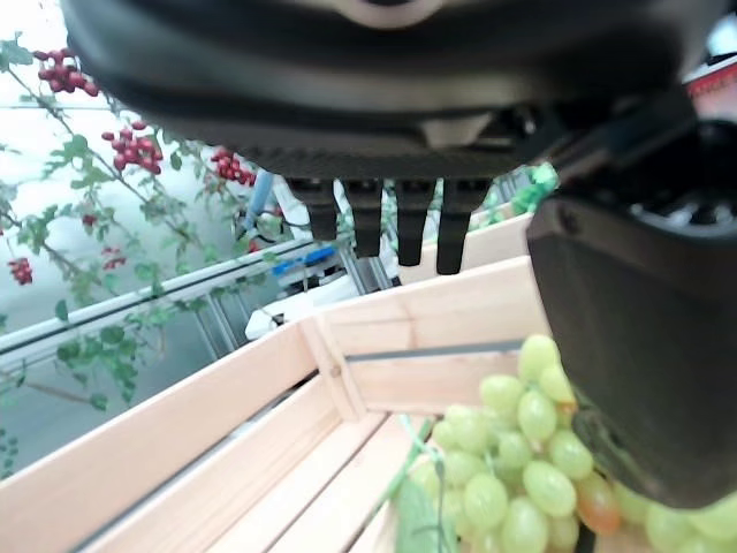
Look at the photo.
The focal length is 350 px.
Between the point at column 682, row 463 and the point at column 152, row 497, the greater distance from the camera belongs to the point at column 152, row 497.
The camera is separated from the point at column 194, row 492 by 12 inches.
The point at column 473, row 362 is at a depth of 12 inches.
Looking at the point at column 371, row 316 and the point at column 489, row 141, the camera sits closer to the point at column 489, row 141.
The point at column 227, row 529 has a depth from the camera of 11 inches.
